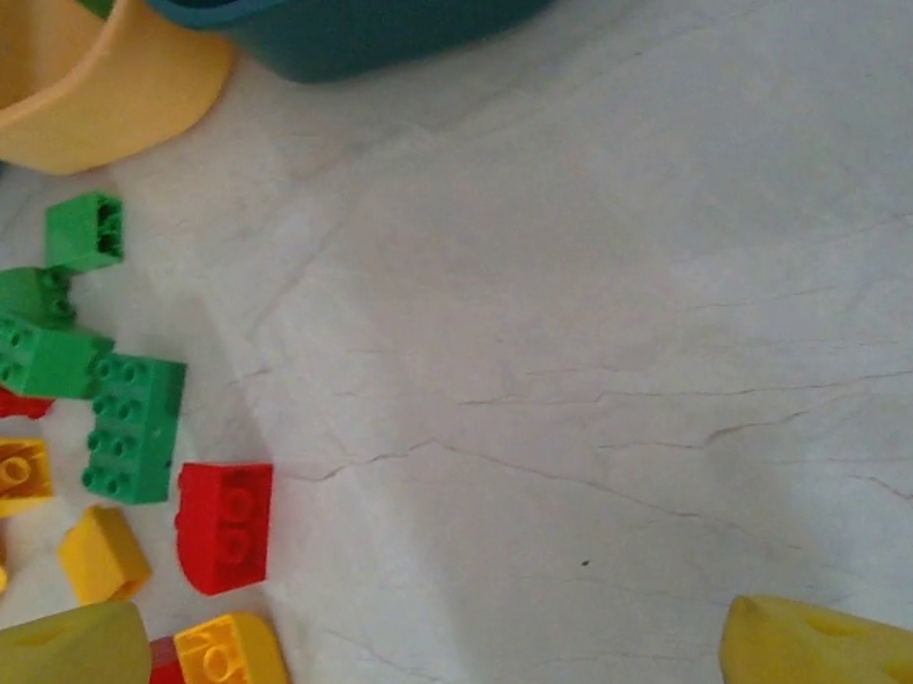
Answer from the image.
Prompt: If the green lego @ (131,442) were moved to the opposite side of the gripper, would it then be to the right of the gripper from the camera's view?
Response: yes

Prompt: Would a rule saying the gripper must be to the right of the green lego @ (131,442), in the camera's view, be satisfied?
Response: yes

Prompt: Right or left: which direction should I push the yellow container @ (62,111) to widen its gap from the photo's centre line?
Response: left

